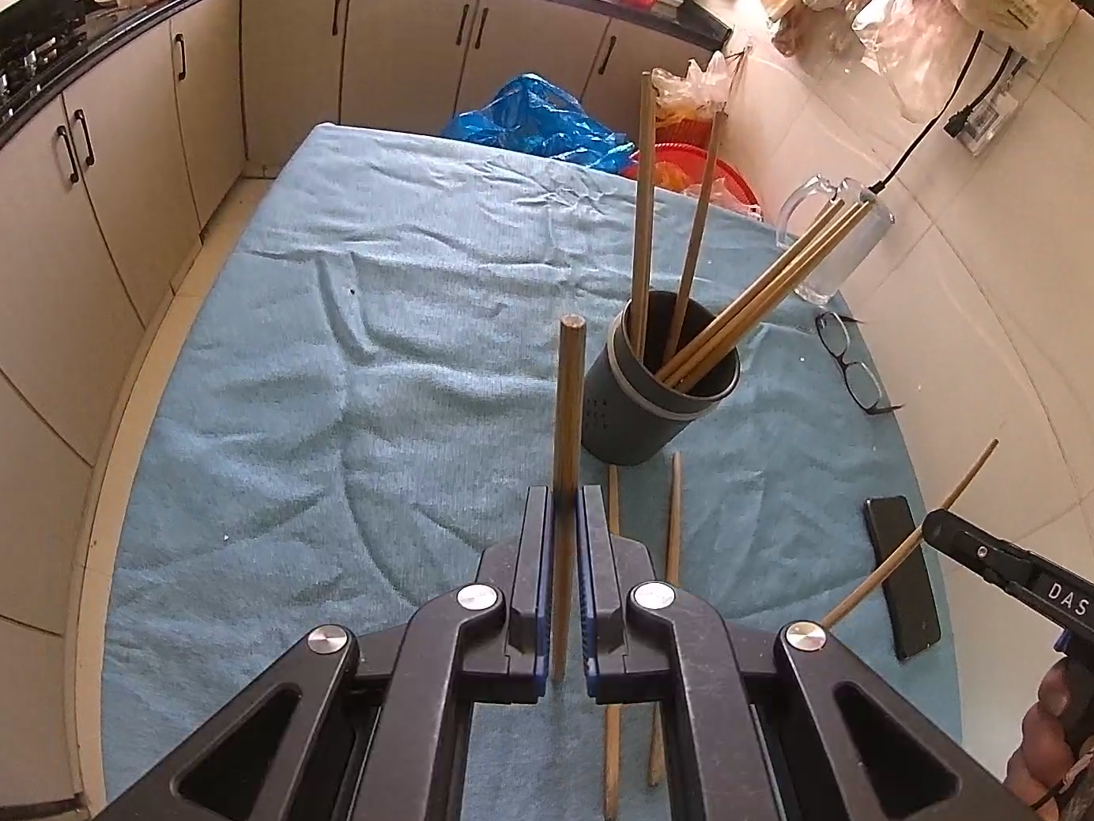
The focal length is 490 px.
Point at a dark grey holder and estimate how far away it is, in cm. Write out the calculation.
Pixel: (632, 416)
Edge pixels: (603, 347), (687, 424)
Apparent size = sqrt((687 - 603)**2 + (424 - 347)**2) = 114 px
Actual size ~ 6.8 cm
Depth = focal length * actual size / apparent size = 490 * 6.8 / 114 = 29.2 cm
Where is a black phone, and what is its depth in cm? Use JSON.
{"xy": [909, 595], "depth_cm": 33.5}
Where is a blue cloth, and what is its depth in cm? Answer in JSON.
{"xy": [352, 427], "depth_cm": 29.1}
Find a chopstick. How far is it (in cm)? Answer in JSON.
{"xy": [689, 274], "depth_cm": 29.3}
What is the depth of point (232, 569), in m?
0.214
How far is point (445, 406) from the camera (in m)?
0.322
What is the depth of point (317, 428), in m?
0.283
